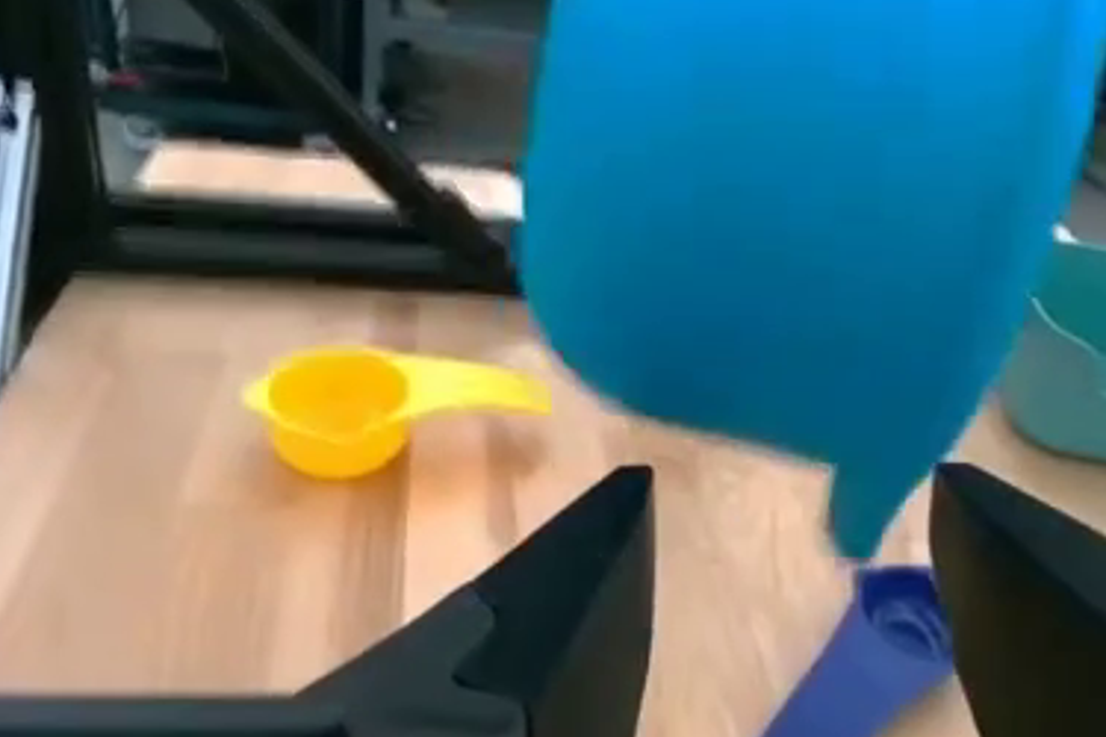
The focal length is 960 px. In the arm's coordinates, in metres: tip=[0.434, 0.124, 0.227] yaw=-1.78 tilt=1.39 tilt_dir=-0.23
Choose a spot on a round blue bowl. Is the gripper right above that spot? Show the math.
Round blue bowl: at (827, 128)
Going straight down, the gripper lands at: (789, 496)
Offset right in the image ≈ -0.004 m
Offset up in the image ≈ -0.001 m
Image right, in the arm's axes = (cos(yaw), sin(yaw)) = (cos(-1.78), sin(-1.78)) = (-0.208, -0.978)
Image up, in the arm's axes = (-sin(yaw), cos(yaw)) = (0.978, -0.208)
Move = offset right × image right + offset up × image up = -0.004 × (-0.208, -0.978) + (-0.001) × (0.978, -0.208) = (0.000, 0.004) m
New position = tip + move = (0.434, 0.124) + (0.000, 0.004) = (0.434, 0.128) m
Distance to move = √(0.000² + 0.004²) = 0.004 m
Lined up (within 0.02 m)? 0.004 < 0.02, so yes
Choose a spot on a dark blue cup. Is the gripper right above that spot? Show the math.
Dark blue cup: at (850, 682)
Going straight down, the gripper lands at: (789, 496)
Offset right in the image ≈ 0.075 m
Offset up in the image ≈ 0.153 m (as if seen from straight overhead; perspective puts the point's pixel below the landing spot)
Image right, in the arm's axes = (cos(yaw), sin(yaw)) = (cos(-1.78), sin(-1.78)) = (-0.208, -0.978)
Image up, in the arm's axes = (-sin(yaw), cos(yaw)) = (0.978, -0.208)
Move = offset right × image right + offset up × image up = 0.075 × (-0.208, -0.978) + 0.153 × (0.978, -0.208) = (0.134, -0.105) m
New position = tip + move = (0.434, 0.124) + (0.134, -0.105) = (0.568, 0.019) m
Distance to move = √(0.134² + (-0.105)²) = 0.170 m
Lined up (within 0.02 m)? 0.170 ≥ 0.02, so no
